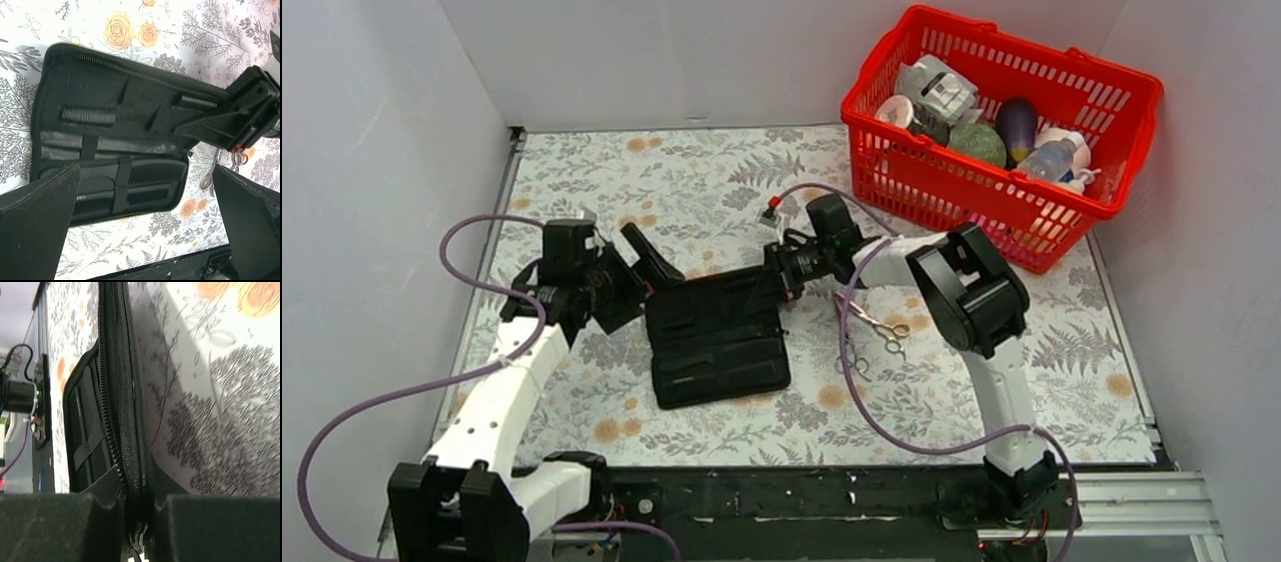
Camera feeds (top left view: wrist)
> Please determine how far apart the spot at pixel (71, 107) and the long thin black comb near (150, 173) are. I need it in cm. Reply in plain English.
~14.8 cm
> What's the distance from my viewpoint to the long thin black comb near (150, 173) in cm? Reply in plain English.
That's 32.1 cm.
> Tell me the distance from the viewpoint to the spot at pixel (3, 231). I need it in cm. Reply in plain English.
It's 7.3 cm away.
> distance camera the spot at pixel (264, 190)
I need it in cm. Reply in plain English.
Close to 9.7 cm.
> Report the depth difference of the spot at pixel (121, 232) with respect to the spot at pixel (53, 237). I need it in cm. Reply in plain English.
The spot at pixel (121, 232) sits 23.6 cm further back.
